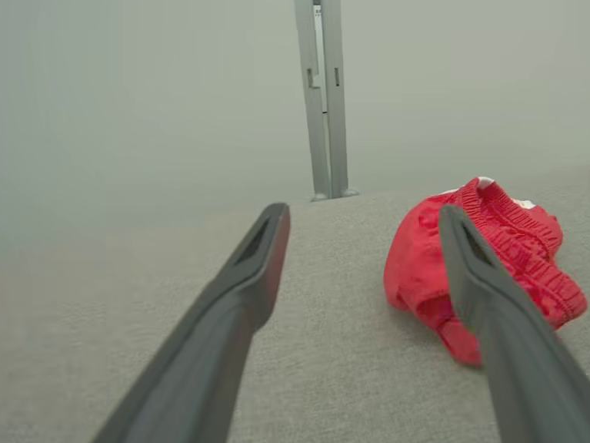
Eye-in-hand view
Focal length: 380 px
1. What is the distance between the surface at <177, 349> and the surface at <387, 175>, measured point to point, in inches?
It comes to 31.9 in.
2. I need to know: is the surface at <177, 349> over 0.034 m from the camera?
Yes.
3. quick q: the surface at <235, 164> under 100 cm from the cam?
Yes.
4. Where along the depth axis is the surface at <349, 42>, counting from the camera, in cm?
Roughly 69.6 cm from the viewpoint.
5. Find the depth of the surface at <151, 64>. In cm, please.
Somewhere near 69.0 cm.
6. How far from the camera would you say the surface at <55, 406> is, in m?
About 0.277 m from the camera.
